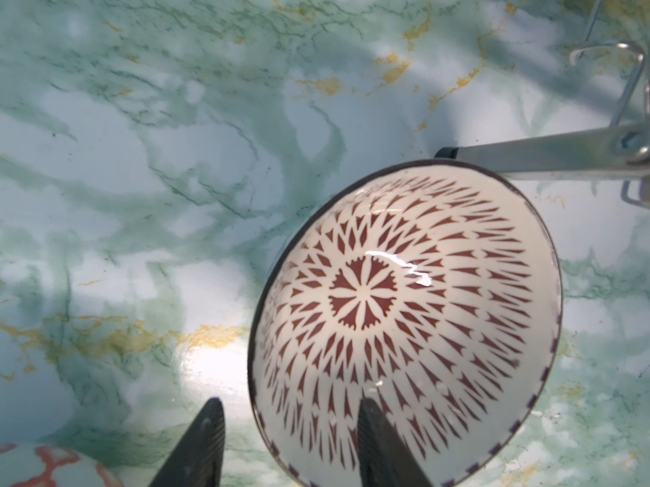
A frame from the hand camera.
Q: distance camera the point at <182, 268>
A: 13.8 centimetres
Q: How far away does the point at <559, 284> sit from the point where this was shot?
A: 13.1 centimetres
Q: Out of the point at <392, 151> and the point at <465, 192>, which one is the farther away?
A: the point at <392, 151>
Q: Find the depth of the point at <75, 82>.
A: 11.2 centimetres
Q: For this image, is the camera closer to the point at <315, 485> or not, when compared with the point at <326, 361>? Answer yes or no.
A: yes
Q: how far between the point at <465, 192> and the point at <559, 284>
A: 4.8 centimetres
